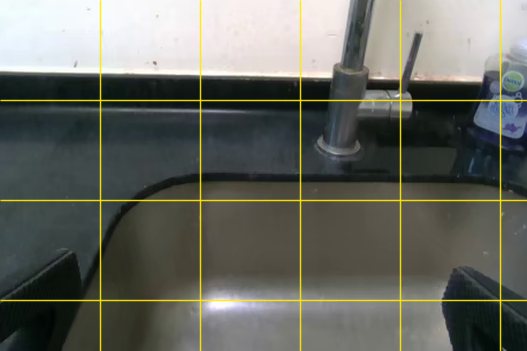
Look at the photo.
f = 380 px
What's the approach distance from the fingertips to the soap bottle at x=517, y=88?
Only counting the approach direction, the soap bottle at x=517, y=88 is forward of the fingertip plane by 0.330 m.
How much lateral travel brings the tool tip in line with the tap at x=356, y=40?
Relative to the jaws, the side-to-side position of the tap at x=356, y=40 is 0.085 m right.
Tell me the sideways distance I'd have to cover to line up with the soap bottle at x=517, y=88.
Taken left-right from the claw, the soap bottle at x=517, y=88 is located 0.274 m right.
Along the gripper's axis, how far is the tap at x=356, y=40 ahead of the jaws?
The forward distance from the fingertips along the gripper's axis to the tap at x=356, y=40 is 0.304 m.
